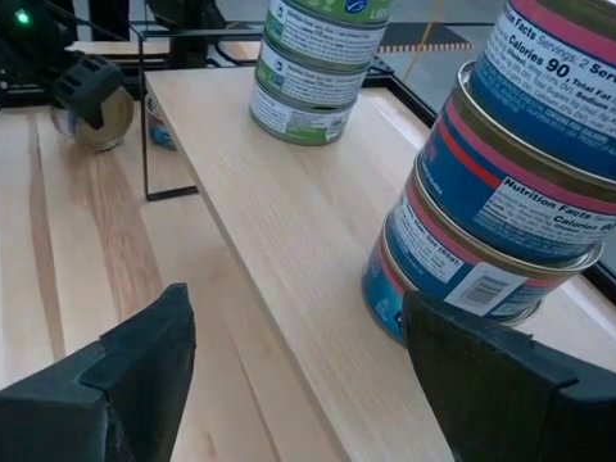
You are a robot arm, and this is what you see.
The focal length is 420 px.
> Could you check whether the gripper is right or left of the green-banded tin near [306, 85] in this image?
left
> Is the distance from the gripper's pointing line to the green-labelled tin near [303, 126] more than 4 cm? Return a boolean.
false
